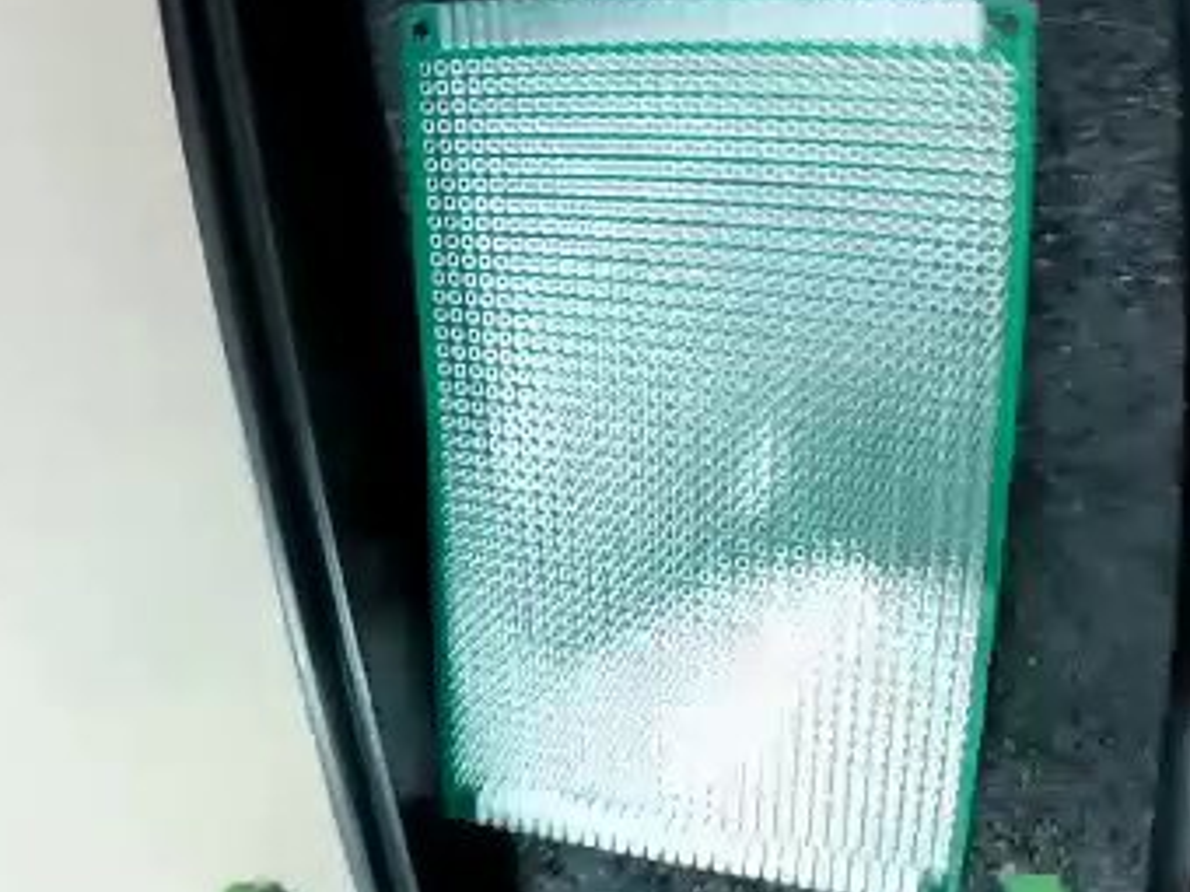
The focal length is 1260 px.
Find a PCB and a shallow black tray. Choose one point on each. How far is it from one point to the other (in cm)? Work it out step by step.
PCB: at (719, 435), depth ≈ 16.1 cm
Shallow black tray: at (264, 369), depth ≈ 16.2 cm
Offset across the image ≈ 6.1 cm
Depth offset = 16.2 − 16.1 = 0.1 cm
Total distance = √(offset across the image² + depth offset²) = √(6.1² + 0.1²) = 6.1 cm
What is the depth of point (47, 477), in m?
0.219
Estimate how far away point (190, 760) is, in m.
0.234
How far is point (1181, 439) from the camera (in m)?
0.140
